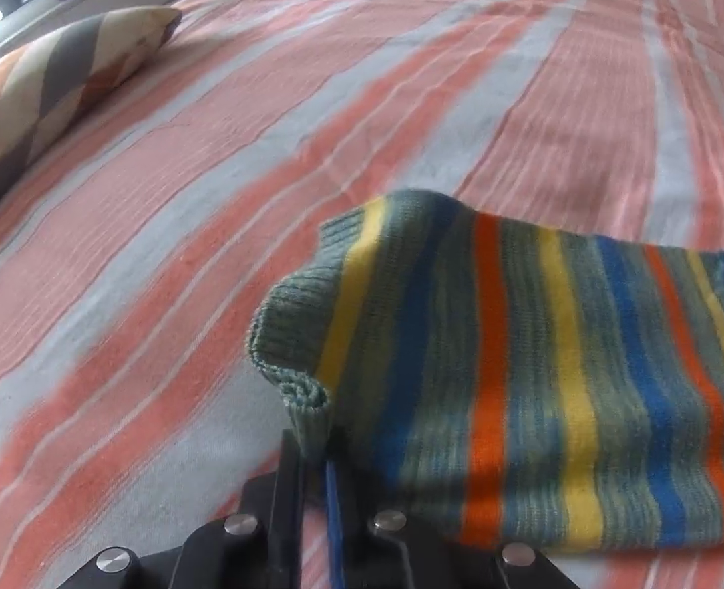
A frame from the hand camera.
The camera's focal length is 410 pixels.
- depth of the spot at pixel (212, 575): 0.05 meters
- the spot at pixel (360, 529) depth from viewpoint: 0.07 meters
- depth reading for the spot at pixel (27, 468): 0.10 meters
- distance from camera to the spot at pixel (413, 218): 0.13 meters
